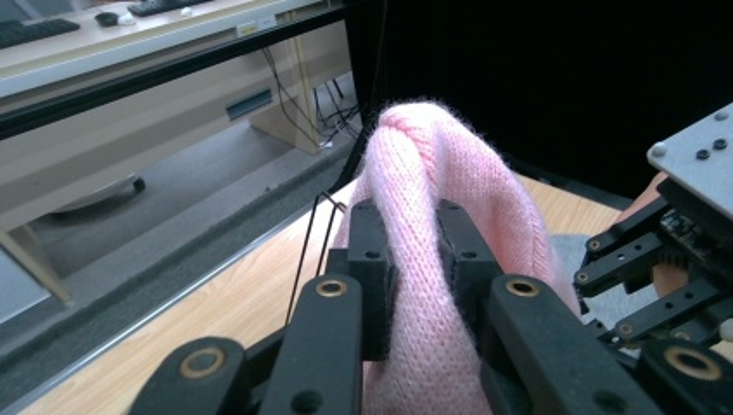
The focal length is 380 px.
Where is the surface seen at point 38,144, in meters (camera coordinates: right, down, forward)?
(-0.939, -0.179, 1.068)

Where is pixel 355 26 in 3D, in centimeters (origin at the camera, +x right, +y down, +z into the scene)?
(-3.8, -68.4, 141.8)

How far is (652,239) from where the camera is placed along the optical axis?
211 mm

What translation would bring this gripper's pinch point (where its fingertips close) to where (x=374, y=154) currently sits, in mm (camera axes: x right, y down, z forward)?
(-8, -23, 4)

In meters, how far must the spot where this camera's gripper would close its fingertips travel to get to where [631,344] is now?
0.16

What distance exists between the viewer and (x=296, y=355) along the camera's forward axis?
56 mm

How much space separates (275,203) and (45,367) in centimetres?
89.6

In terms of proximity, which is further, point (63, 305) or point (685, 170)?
point (63, 305)

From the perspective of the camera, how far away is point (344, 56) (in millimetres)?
1798

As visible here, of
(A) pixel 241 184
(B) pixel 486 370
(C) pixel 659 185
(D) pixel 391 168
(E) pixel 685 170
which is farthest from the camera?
(A) pixel 241 184

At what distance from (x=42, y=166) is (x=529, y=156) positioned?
1.56 metres

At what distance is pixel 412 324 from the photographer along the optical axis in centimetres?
8.0

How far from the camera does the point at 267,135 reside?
205.2cm

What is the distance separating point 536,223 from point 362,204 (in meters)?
0.07

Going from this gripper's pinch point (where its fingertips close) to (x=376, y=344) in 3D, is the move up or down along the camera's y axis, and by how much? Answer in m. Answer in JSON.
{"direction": "down", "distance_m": 0.024}

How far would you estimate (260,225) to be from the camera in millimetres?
1494

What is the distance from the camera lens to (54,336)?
3.835 feet

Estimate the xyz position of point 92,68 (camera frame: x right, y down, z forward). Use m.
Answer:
(-0.768, -0.390, 1.044)

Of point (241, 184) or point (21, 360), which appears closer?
point (21, 360)

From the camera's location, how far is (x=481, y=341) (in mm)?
80

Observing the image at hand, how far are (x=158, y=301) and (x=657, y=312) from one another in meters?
1.37

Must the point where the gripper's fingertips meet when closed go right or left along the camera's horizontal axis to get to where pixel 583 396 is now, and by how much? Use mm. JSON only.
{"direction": "right", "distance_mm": 18}

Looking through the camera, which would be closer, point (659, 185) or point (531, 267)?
point (531, 267)

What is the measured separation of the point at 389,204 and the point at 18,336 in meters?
1.59

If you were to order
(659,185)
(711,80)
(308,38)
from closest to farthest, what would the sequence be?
(659,185), (711,80), (308,38)

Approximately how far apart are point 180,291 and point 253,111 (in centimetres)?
75.4

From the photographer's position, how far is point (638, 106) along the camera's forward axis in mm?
1014
